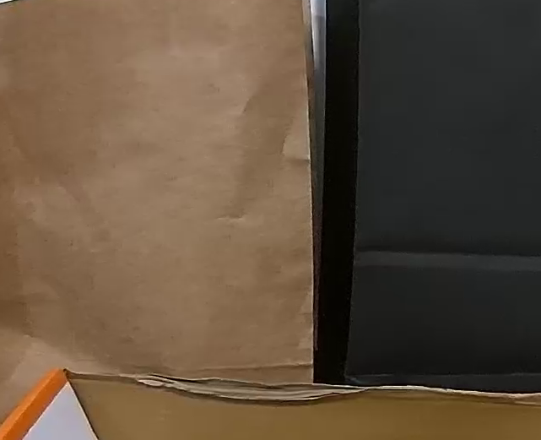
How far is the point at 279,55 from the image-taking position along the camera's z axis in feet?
1.10

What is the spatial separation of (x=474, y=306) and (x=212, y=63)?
0.604 feet

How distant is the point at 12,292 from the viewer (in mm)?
358

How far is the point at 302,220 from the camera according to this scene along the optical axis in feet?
1.12

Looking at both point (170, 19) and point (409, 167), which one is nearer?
point (409, 167)

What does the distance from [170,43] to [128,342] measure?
0.17 meters

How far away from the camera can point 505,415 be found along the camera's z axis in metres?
0.28

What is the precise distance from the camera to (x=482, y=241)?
303mm

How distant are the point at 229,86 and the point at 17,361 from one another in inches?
8.15

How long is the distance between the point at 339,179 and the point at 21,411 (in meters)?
0.19

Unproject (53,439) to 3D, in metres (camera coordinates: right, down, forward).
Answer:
(-0.097, 0.097, 0.258)

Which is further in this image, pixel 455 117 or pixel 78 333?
pixel 78 333

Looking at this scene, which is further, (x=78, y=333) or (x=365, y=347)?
(x=78, y=333)

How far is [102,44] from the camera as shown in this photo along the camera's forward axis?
330 mm

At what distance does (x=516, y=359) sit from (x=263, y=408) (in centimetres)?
14.0

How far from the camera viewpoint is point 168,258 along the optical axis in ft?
1.10

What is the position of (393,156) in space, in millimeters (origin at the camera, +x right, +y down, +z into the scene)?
(58, -31, 294)

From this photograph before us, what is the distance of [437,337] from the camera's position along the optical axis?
1.015ft

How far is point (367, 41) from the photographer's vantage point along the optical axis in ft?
0.93

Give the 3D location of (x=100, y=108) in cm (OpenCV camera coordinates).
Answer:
(-9.1, -6.3, 33.3)

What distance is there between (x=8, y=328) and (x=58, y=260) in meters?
0.06
